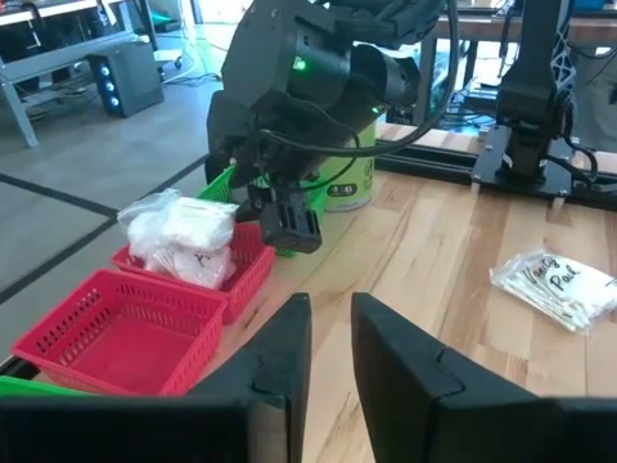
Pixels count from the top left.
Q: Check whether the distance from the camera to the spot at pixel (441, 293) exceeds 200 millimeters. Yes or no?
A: yes
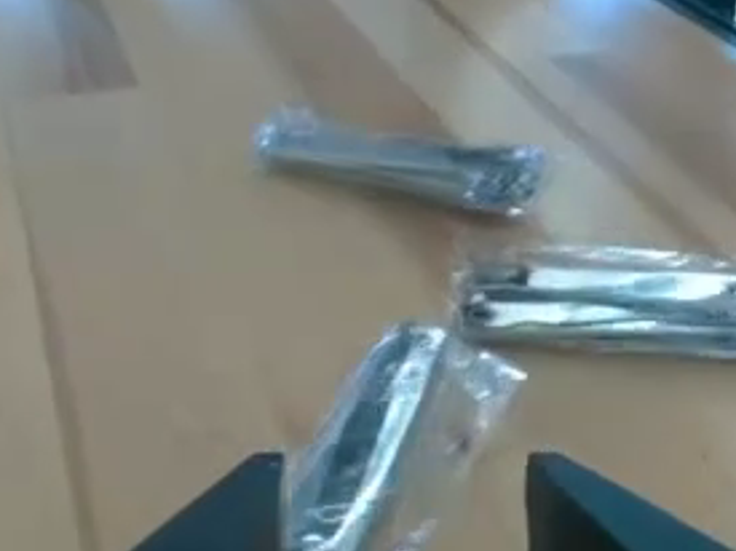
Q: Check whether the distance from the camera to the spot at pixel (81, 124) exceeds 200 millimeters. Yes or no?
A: yes
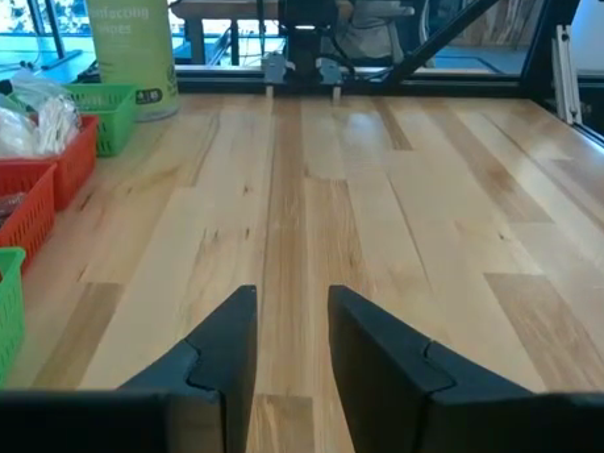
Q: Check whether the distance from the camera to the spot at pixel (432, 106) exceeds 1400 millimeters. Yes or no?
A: no
